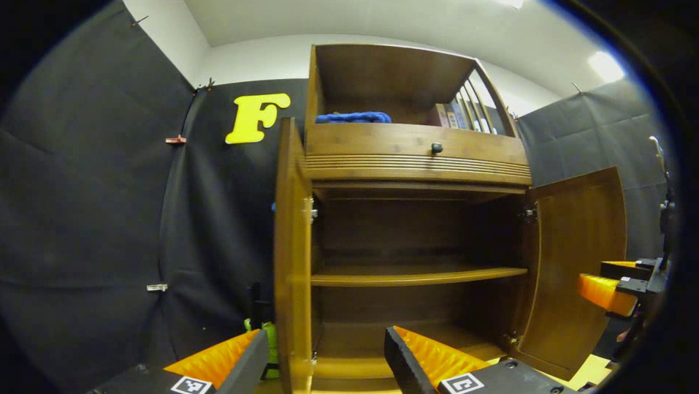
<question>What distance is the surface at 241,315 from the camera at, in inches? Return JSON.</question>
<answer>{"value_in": 30.6}</answer>
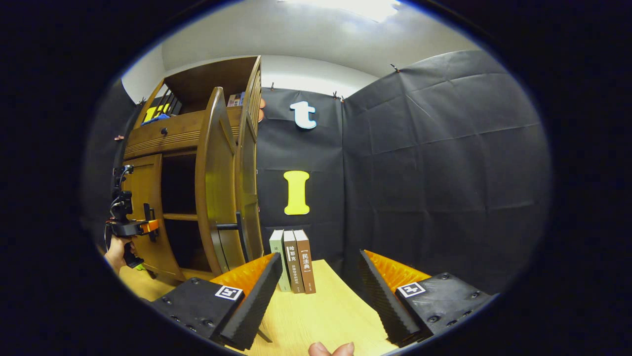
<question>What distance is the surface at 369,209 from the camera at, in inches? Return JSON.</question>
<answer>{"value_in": 37.3}</answer>
